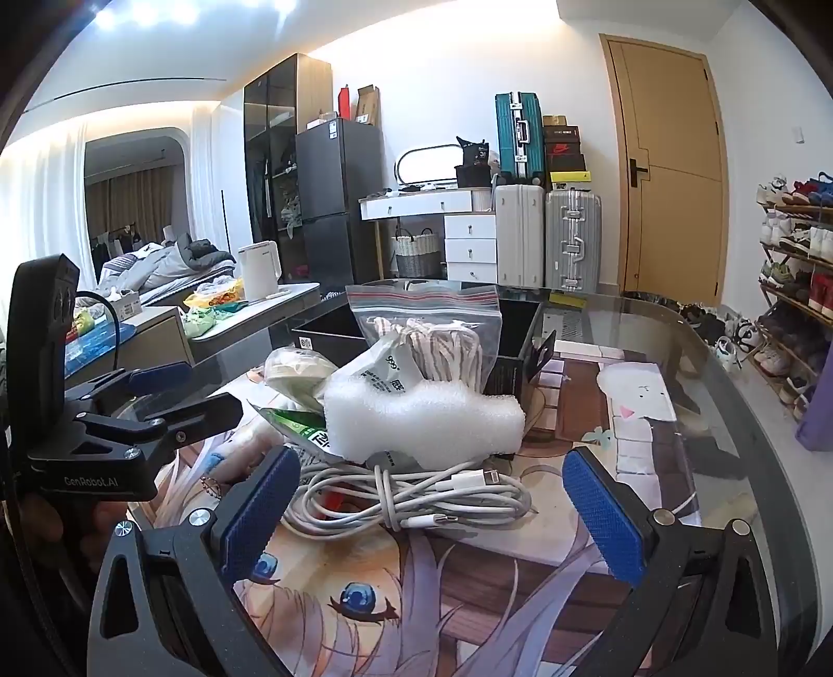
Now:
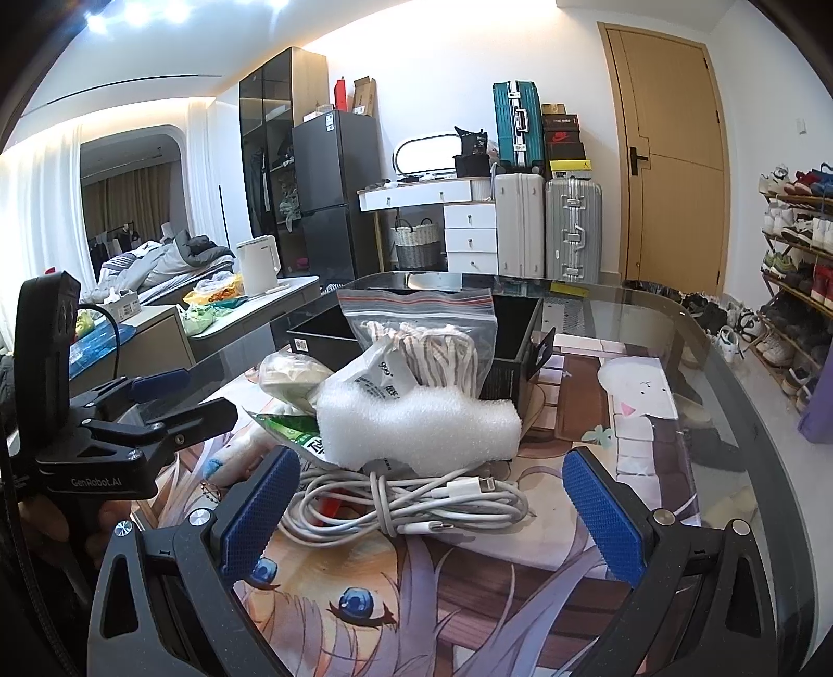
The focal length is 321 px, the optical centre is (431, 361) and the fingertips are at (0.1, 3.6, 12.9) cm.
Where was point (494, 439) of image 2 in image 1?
[498, 433]
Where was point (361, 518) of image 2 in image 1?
[364, 512]
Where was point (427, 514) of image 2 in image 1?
[431, 508]
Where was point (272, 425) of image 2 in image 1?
[277, 419]
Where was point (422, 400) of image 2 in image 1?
[428, 394]
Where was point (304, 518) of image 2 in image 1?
[307, 512]
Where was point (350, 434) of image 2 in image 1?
[356, 426]
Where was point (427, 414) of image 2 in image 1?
[432, 406]
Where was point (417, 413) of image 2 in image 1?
[423, 405]
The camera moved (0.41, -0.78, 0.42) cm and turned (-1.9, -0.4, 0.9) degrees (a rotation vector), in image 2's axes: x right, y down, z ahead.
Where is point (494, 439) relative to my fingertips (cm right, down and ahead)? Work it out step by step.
Same point in image 1: (498, 433)
Lens distortion: small
With the camera's turn undone = (498, 433) rotated by (1.9, 0.4, -0.9) degrees = (501, 421)
Parallax in y = 421 - 439 = -18 px
Pixels from centre = 421 - 361 = 60 px
Depth = (focal length · move down - pixels from centre · move ahead) / parallax = (321 · (-0.78) - 60 · 0.42) / (-18) = (-250.38 - 25.2) / (-18) = -275.58 / (-18) = 15.3 cm
Right of the camera ≈ 3.1 cm
Down from the camera ≈ 3.9 cm
From the fingertips = (right, down, depth) - fingertips = (3.1, 3.9, 15.3) - (0.1, 3.6, 12.9) = (3.0, 0.3, 2.4) cm
Between the fingers? no
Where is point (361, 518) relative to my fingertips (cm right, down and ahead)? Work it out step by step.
Same point in image 1: (364, 512)
Lens distortion: too large to triangulate
Depth by eye ≈ 14.2 cm
Right of the camera ≈ -3.5 cm
Down from the camera ≈ 7.8 cm
From the fingertips = (right, down, depth) - fingertips = (-3.5, 7.8, 14.2) - (0.1, 3.6, 12.9) = (-3.6, 4.2, 1.3) cm
Between the fingers? no
